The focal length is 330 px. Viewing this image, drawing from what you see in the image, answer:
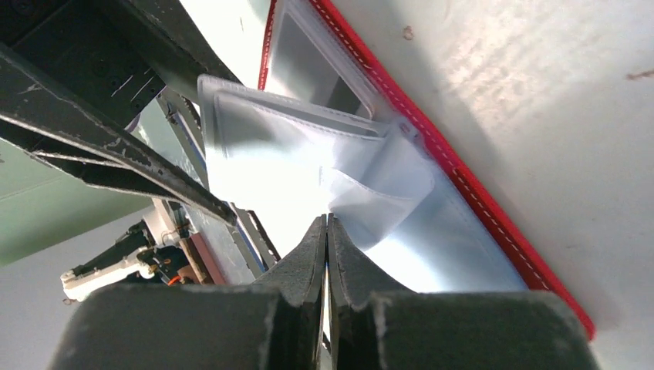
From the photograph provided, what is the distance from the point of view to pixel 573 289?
0.294 ft

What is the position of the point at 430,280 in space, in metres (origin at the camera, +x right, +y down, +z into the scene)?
(0.038, 0.036, 0.124)

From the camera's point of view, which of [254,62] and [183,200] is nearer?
[183,200]

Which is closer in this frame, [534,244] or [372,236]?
[534,244]

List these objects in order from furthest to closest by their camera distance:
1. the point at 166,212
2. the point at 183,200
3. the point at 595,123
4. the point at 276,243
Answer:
the point at 166,212, the point at 276,243, the point at 183,200, the point at 595,123

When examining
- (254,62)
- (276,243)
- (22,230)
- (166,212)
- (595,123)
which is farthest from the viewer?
(22,230)

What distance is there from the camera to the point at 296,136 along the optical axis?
0.112m

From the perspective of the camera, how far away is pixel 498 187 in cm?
9.6

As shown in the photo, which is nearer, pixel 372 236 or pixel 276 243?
pixel 372 236

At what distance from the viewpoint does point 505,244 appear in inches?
3.89

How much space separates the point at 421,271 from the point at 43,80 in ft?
0.446

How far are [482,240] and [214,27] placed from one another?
203mm

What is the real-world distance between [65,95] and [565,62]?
12.9 centimetres

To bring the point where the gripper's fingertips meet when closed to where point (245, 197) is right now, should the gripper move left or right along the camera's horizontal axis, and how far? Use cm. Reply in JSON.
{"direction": "left", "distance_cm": 3.2}

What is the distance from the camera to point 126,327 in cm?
3.1

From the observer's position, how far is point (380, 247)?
0.140 m

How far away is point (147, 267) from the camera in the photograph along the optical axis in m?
0.906

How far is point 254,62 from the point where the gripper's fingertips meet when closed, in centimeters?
10.3

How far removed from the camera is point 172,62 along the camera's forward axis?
0.395 feet

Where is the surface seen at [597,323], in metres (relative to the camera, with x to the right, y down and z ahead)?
(0.072, 0.037, 0.088)

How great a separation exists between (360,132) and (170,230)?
3.485 ft

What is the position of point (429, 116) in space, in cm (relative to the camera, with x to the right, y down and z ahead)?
(3.1, -2.2, 10.5)

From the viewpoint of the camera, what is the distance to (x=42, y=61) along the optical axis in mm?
118

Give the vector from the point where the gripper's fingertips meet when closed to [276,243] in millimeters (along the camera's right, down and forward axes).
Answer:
(-46, 35, 149)

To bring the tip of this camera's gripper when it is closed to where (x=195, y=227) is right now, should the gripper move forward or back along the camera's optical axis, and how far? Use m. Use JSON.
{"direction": "forward", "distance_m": 0.611}

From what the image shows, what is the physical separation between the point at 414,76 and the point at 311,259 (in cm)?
6.4

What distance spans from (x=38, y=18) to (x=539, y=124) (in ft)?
0.521
